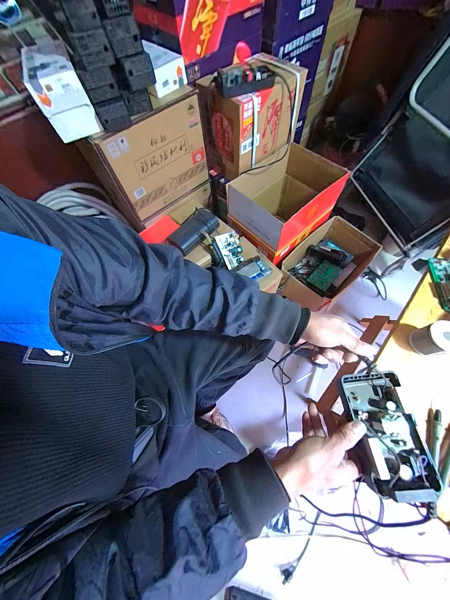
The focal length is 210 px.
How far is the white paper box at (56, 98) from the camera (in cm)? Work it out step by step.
Edge pixels: (34, 45), (80, 139)
True size ≈ 27.8 cm
Size in pixels = √((80 - 34)² + (139 - 45)²) = 105 px
Depth = focal length · true size / size in pixels = 210 · 27.8 / 105 = 55.6 cm
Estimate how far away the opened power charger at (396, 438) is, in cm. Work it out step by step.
Edge pixels: (368, 367), (430, 506)
True size ≈ 22.5 cm
Size in pixels = √((430 - 368)² + (506 - 367)²) = 152 px
Depth = focal length · true size / size in pixels = 210 · 22.5 / 152 = 31.1 cm
